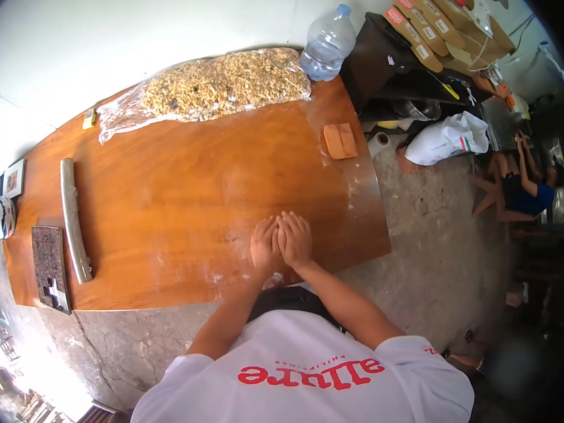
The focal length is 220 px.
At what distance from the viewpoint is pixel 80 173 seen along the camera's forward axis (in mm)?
611

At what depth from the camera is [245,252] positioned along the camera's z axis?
2.247 ft

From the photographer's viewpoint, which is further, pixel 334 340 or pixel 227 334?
pixel 227 334

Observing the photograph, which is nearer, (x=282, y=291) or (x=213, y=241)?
(x=282, y=291)

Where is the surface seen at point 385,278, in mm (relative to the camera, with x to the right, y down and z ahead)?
(835, 531, 1534)

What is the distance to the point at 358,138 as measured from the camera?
75.7 cm

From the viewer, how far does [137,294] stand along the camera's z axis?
60.9cm

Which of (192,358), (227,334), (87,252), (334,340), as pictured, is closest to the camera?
(192,358)

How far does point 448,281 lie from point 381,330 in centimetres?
203.3

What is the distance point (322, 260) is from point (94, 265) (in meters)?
0.870

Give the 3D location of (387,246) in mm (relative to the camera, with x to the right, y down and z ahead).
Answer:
(406, 134, 752)

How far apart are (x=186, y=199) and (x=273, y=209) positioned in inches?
11.46

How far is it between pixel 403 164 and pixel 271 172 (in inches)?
55.35

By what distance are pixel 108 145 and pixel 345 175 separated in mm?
923

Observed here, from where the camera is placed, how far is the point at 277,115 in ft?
2.372

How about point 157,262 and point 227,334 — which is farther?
point 157,262

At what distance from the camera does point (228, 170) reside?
700 mm

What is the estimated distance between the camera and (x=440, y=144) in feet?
3.938

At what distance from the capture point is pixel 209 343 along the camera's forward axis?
1.149 feet

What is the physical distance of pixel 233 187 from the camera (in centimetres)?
69.3

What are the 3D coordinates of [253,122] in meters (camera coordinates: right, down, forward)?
(-0.095, -0.311, 0.711)

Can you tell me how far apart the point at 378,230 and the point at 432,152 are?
109.2 cm

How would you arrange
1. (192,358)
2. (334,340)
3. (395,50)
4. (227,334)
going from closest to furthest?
(192,358)
(334,340)
(227,334)
(395,50)
